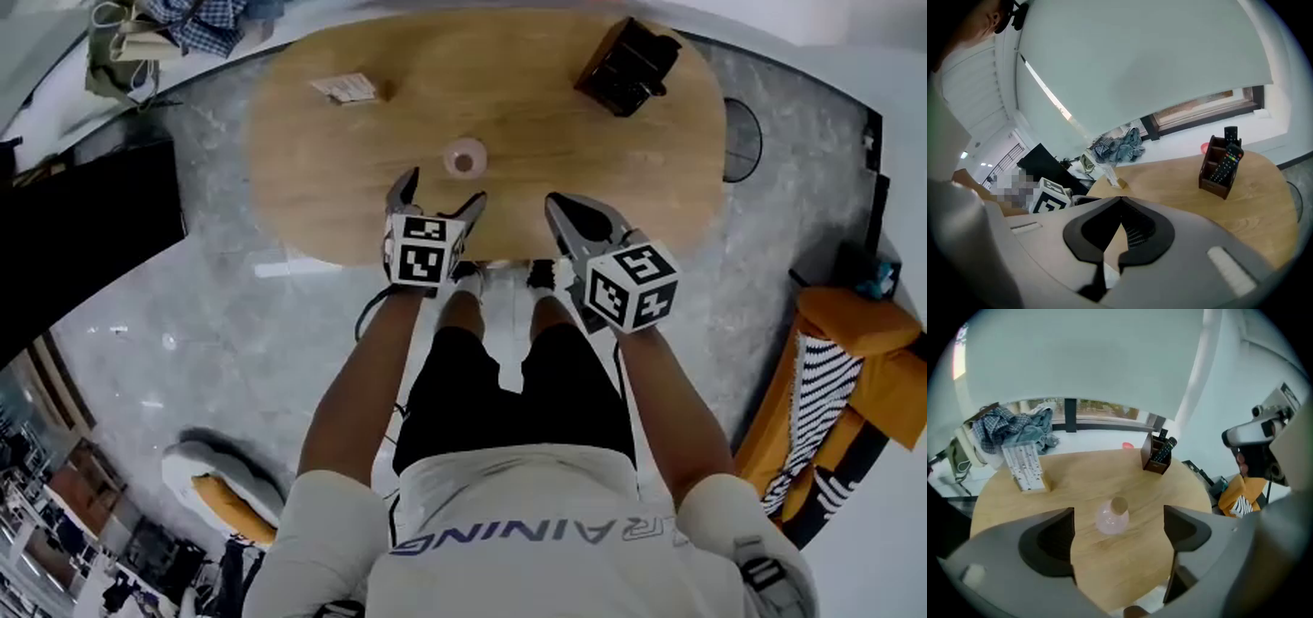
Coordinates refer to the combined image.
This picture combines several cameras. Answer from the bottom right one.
### I need to know if pixel [1176, 429] is closer than 36 centimetres to the camera.
no

### I need to know if pixel [1172, 393] is closer than 30 centimetres to the camera.
no

### I need to know if pixel [1188, 401] is closer than 44 centimetres to the camera.
no

### I need to know if pixel [1123, 386] is closer than 72 centimetres to the camera.
yes

### I need to know if pixel [1102, 384] is closer than 80 centimetres to the camera.
yes

### I need to know if pixel [1199, 509] is closer than 72 centimetres to the camera.
yes

### At what distance from the camera does pixel [1094, 493] appear? Round it. Write numbers in words.
twenty-six centimetres

### need distance pixel [1188, 401] to pixel [1094, 493]
Round it. Write numbers in words.
one hundred seven centimetres

